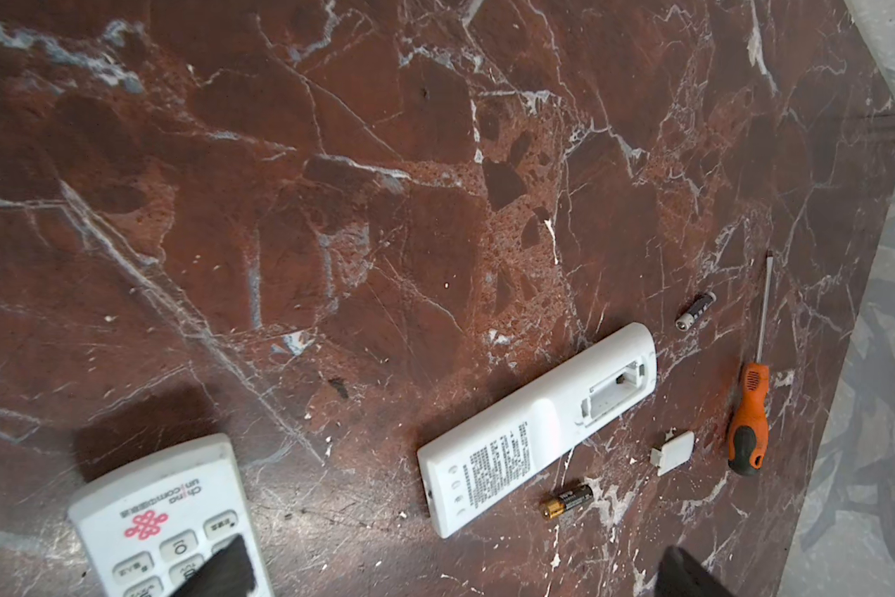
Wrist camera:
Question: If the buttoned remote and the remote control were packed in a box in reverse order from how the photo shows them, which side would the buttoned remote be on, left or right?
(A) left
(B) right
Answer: B

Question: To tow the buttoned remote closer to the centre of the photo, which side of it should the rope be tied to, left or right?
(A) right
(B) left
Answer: A

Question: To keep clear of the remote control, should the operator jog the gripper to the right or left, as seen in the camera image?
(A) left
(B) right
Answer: A

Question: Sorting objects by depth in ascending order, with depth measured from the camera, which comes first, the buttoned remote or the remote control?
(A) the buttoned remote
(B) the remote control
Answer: A

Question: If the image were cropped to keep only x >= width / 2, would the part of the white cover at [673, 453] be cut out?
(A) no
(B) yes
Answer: A

